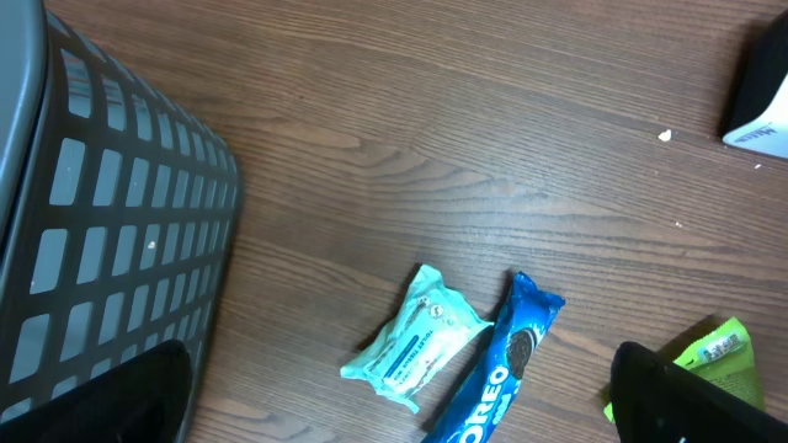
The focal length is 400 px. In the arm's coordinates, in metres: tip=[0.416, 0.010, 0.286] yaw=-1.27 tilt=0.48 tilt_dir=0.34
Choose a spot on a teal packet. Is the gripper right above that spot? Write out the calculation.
Teal packet: at (413, 345)
Going straight down, the gripper lands at: (401, 263)
Gap right in the picture: about 0.011 m
Gap up in the picture: about -0.068 m
Picture right, in the arm's axes = (cos(yaw), sin(yaw)) = (cos(-1.27), sin(-1.27)) = (0.296, -0.955)
Picture up, in the arm's axes = (-sin(yaw), cos(yaw)) = (0.955, 0.296)
Move = gap right * picture right + gap up * picture up = 0.011 * (0.296, -0.955) + (-0.068) * (0.955, 0.296) = (-0.062, -0.031) m
Target = tip + move = (0.416, 0.010) + (-0.062, -0.031) = (0.354, -0.021) m
Length of the move = sqrt((-0.062)^2 + (-0.031)^2) = 0.069 m
Lined up (within 0.02 m)? 0.069 >= 0.02, so no
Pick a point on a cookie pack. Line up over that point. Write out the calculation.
Cookie pack: at (500, 368)
Going straight down, the gripper lands at: (401, 263)
Gap right in the picture: about 0.088 m
Gap up in the picture: about -0.086 m
Picture right, in the arm's axes = (cos(yaw), sin(yaw)) = (cos(-1.27), sin(-1.27)) = (0.296, -0.955)
Picture up, in the arm's axes = (-sin(yaw), cos(yaw)) = (0.955, 0.296)
Move = gap right * picture right + gap up * picture up = 0.088 * (0.296, -0.955) + (-0.086) * (0.955, 0.296) = (-0.056, -0.109) m
Target = tip + move = (0.416, 0.010) + (-0.056, -0.109) = (0.360, -0.099) m
Length of the move = sqrt((-0.056)^2 + (-0.109)^2) = 0.123 m
Already lined up (within 0.02 m)? 0.123 >= 0.02, so no
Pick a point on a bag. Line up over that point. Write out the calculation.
Bag: at (707, 357)
Going straight down, the gripper lands at: (401, 263)
Gap right in the picture: about 0.276 m
Gap up in the picture: about -0.078 m
Picture right, in the arm's axes = (cos(yaw), sin(yaw)) = (cos(-1.27), sin(-1.27)) = (0.296, -0.955)
Picture up, in the arm's axes = (-sin(yaw), cos(yaw)) = (0.955, 0.296)
Move = gap right * picture right + gap up * picture up = 0.276 * (0.296, -0.955) + (-0.078) * (0.955, 0.296) = (0.007, -0.287) m
Target = tip + move = (0.416, 0.010) + (0.007, -0.287) = (0.423, -0.277) m
Length of the move = sqrt(0.007^2 + (-0.287)^2) = 0.287 m
Already lined up (within 0.02 m)? 0.287 >= 0.02, so no
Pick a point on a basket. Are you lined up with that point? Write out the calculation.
Basket: at (111, 222)
Going straight down, the gripper lands at: (401, 263)
Gap right in the picture: about -0.143 m
Gap up in the picture: about 0.035 m
Picture right, in the arm's axes = (cos(yaw), sin(yaw)) = (cos(-1.27), sin(-1.27)) = (0.296, -0.955)
Picture up, in the arm's axes = (-sin(yaw), cos(yaw)) = (0.955, 0.296)
Move = gap right * picture right + gap up * picture up = -0.143 * (0.296, -0.955) + 0.035 * (0.955, 0.296) = (-0.009, 0.147) m
Target = tip + move = (0.416, 0.010) + (-0.009, 0.147) = (0.407, 0.157) m
Length of the move = sqrt((-0.009)^2 + 0.147^2) = 0.147 m
Lined up (within 0.02 m)? 0.147 >= 0.02, so no
